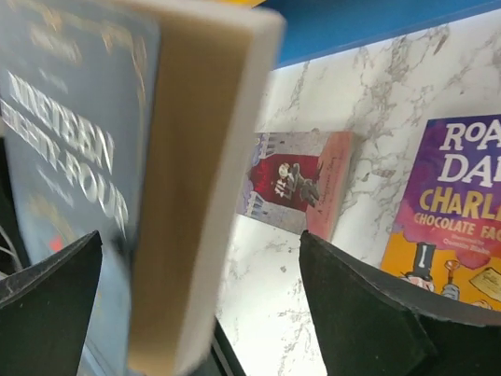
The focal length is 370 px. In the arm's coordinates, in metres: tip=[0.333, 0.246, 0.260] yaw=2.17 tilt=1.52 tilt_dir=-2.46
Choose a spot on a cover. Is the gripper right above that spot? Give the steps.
Cover: pixel (76, 194)
Going straight down, the gripper lands at: (199, 242)
Gap right in the picture ≈ -0.032 m
Gap up in the picture ≈ 0.026 m
Picture right, in the arm's axes = (cos(yaw), sin(yaw)) = (cos(2.17), sin(2.17)) = (-0.564, 0.826)
Picture up, in the arm's axes = (-sin(yaw), cos(yaw)) = (-0.826, -0.564)
Move = gap right · picture right + gap up · picture up = -0.032 · (-0.564, 0.826) + 0.026 · (-0.826, -0.564) = (-0.003, -0.041) m
Goal = tip + move = (0.333, 0.246) + (-0.003, -0.041) = (0.330, 0.205) m
Distance to move = √((-0.003)² + (-0.041)²) = 0.041 m
Lined up (within 0.02 m)? 0.041 ≥ 0.02, so no
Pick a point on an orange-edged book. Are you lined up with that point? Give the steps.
Orange-edged book: pixel (298, 171)
Going straight down, the gripper lands at: (199, 242)
Gap right in the picture ≈ -0.128 m, ignoring height (the point only appears right of the landing spot because of the viewpoint)
Gap up in the picture ≈ 0.219 m
Picture right, in the arm's axes = (cos(yaw), sin(yaw)) = (cos(2.17), sin(2.17)) = (-0.564, 0.826)
Picture up, in the arm's axes = (-sin(yaw), cos(yaw)) = (-0.826, -0.564)
Move = gap right · picture right + gap up · picture up = -0.128 · (-0.564, 0.826) + 0.219 · (-0.826, -0.564) = (-0.109, -0.229) m
Goal = tip + move = (0.333, 0.246) + (-0.109, -0.229) = (0.224, 0.017) m
Distance to move = √((-0.109)² + (-0.229)²) = 0.254 m
Lined up (within 0.02 m)? 0.254 ≥ 0.02, so no
